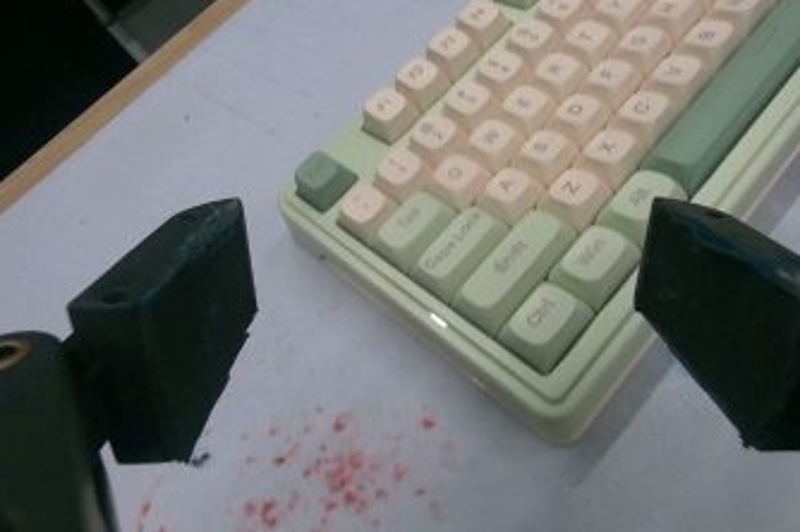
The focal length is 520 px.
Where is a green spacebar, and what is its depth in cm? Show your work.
Pixel: (695, 144)
Opposite edges: (735, 56), (776, 89)
Size in the image = sqrt((776 - 735)^2 + (89 - 56)^2) = 53 px
Physical size: about 1.7 cm
Distance from the camera = focal length * physical size / size in the image = 520 * 1.7 / 53 = 16.7 cm
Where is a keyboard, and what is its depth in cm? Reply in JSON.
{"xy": [607, 92], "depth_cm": 17.8}
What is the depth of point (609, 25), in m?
0.20
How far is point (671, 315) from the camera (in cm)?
9.4
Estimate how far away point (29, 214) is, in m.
0.33
